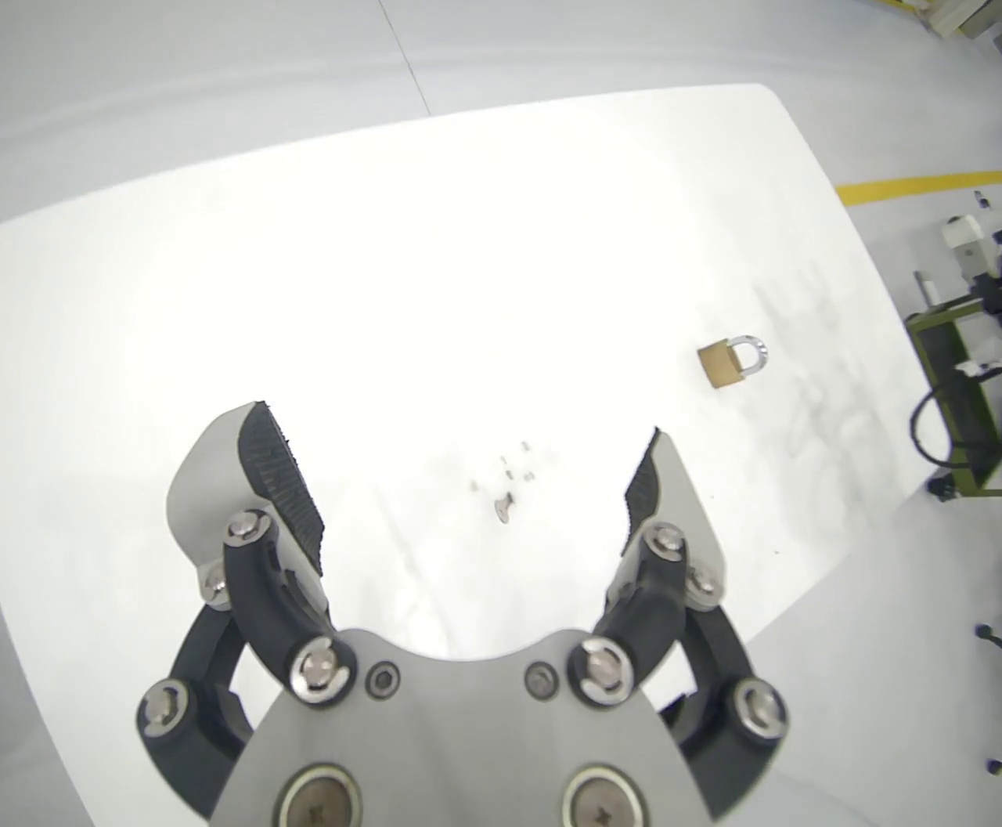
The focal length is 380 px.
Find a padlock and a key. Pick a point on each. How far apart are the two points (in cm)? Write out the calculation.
Padlock: at (728, 360), depth ≈ 35.4 cm
Key: at (504, 509), depth ≈ 30.9 cm
Difference across the image ≈ 25.7 cm
Depth difference = 35.4 - 30.9 = 4.5 cm
Total distance = √(difference across the image² + depth difference²) = √(25.7² + 4.5²) = 26.1 cm
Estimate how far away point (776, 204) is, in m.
0.45
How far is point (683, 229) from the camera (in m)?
0.41
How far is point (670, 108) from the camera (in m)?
0.44
